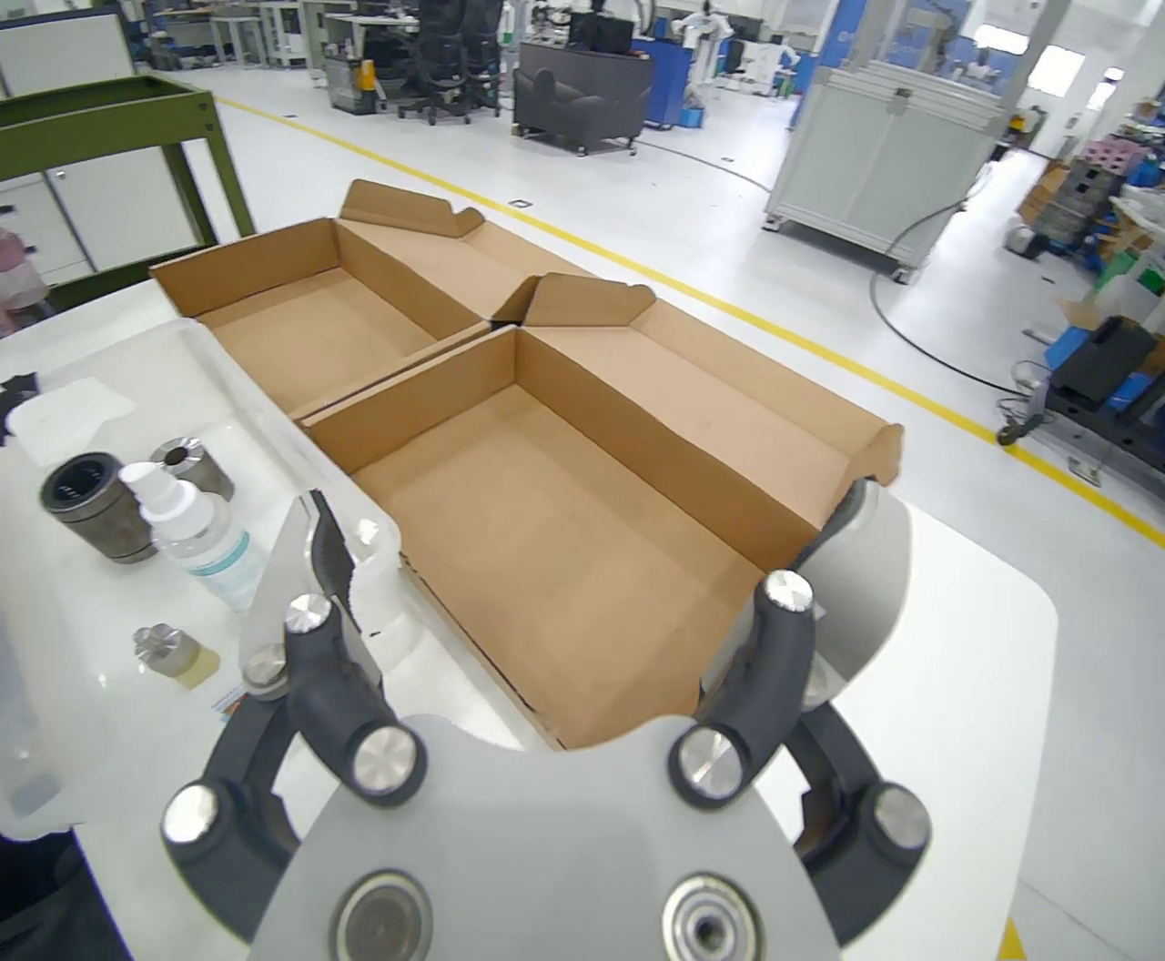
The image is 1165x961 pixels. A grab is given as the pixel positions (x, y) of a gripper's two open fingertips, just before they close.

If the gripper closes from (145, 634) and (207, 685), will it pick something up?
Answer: Yes

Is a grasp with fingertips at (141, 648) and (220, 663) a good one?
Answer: Yes

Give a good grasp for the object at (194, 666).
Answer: [[127, 658], [226, 673]]

